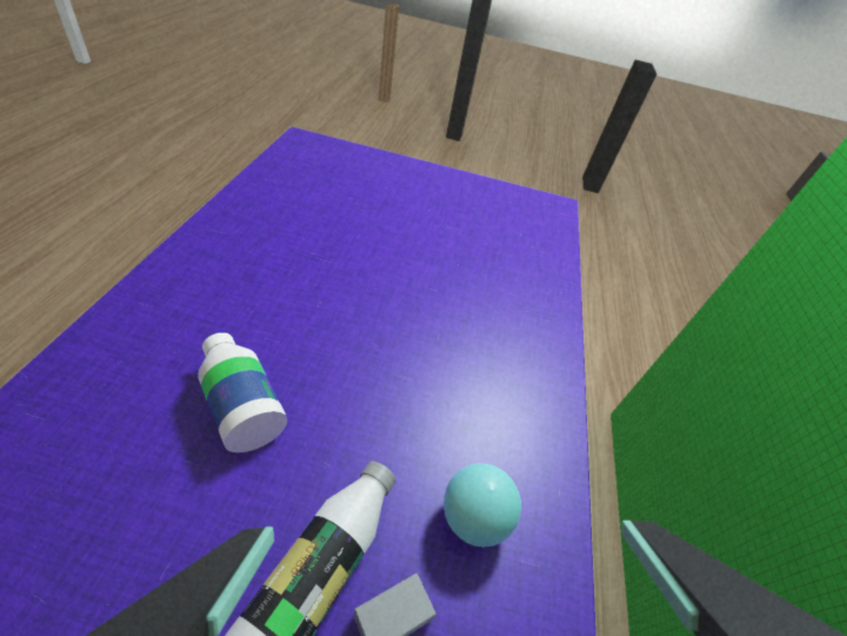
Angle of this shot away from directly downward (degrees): 44
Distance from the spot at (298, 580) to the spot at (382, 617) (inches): 2.8
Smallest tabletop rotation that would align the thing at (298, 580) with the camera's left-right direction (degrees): 60
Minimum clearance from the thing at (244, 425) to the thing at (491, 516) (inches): 6.3
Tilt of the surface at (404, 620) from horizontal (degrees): 0
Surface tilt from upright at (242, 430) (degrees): 0
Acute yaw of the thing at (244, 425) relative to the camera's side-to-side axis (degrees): 57
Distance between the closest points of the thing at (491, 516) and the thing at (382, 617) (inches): 1.7
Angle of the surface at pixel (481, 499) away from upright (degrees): 67
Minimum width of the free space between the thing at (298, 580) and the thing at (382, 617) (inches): 0.6
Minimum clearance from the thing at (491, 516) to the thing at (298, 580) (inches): 1.7
